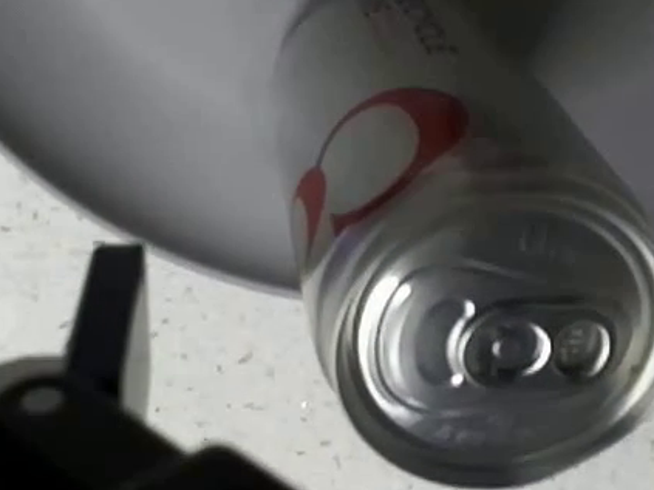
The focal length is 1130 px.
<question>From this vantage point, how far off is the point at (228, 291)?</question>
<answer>289mm</answer>
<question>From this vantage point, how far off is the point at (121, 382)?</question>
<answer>123mm</answer>
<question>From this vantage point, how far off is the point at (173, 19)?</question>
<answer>248mm</answer>
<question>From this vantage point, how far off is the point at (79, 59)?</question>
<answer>247mm</answer>
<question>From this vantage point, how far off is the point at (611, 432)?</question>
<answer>182mm</answer>
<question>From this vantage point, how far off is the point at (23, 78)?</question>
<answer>243mm</answer>
